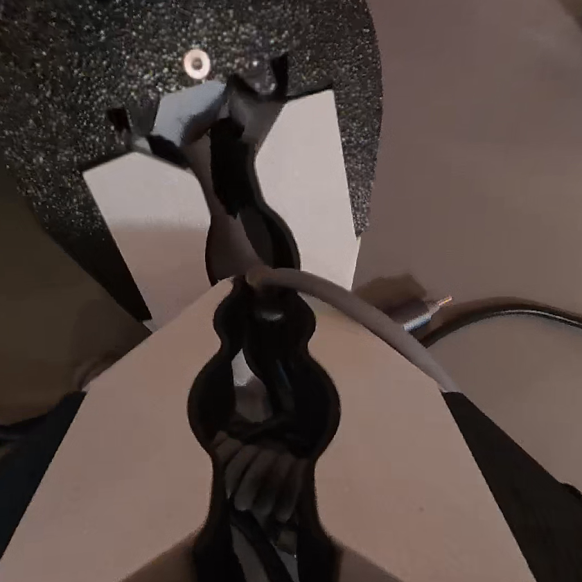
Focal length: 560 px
Question: I'm checking: the point at (420, 492) further than 6 in from the camera? (Y/N)
Answer: N

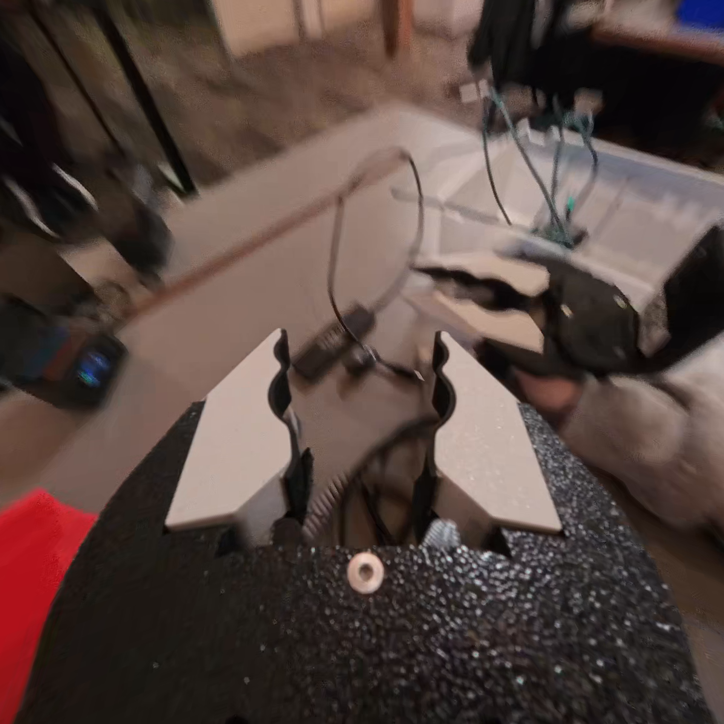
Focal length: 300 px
Question: I'm checking: the black hub at (333, 347) further than 30 in from the camera? (Y/N)
Answer: N

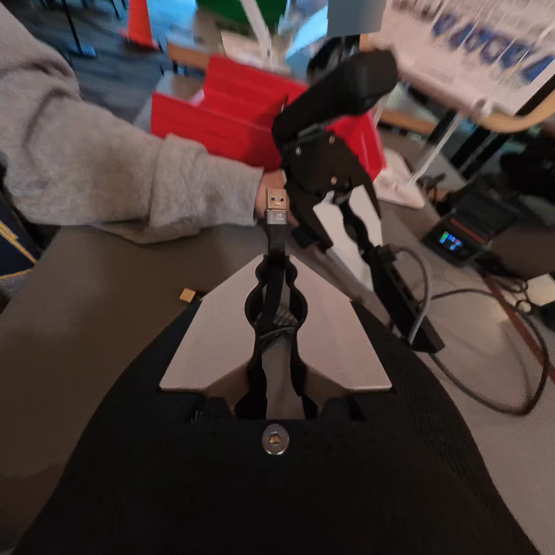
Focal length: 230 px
Question: I'm checking: the grey sleeve at (120, 180) further than 22 in from the camera? (Y/N)
Answer: N

